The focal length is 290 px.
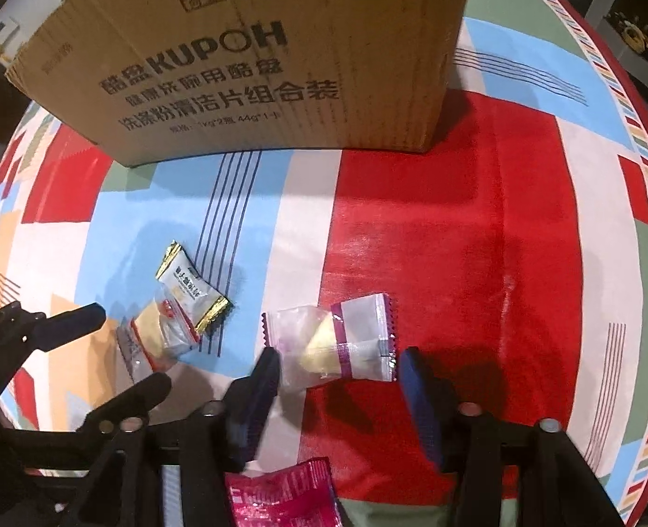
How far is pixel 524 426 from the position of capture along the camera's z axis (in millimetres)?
63

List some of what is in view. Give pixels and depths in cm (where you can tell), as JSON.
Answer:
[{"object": "desk", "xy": [477, 233], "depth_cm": 14.1}, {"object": "purple band", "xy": [344, 355]}, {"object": "pink packet", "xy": [285, 508], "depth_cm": 10.4}]

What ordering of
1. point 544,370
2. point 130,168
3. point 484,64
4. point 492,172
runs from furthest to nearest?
1. point 130,168
2. point 484,64
3. point 492,172
4. point 544,370

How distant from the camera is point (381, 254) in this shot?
147 mm

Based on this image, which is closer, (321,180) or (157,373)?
(157,373)

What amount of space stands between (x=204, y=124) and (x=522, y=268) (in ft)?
0.64

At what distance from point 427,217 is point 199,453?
145 mm

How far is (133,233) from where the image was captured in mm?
180

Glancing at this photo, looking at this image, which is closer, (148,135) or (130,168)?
(148,135)

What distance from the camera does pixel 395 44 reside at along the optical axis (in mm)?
81

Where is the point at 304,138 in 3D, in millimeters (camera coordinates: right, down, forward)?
(-12, -72, 155)

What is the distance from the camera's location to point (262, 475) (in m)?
0.13

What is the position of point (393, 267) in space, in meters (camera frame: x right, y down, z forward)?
(0.035, 0.002, 0.145)

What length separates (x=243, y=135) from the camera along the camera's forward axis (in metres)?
0.15

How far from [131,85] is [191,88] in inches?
1.35

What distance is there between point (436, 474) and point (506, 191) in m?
0.17

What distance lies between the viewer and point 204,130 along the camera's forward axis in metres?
0.15

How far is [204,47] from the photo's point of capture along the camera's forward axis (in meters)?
0.08
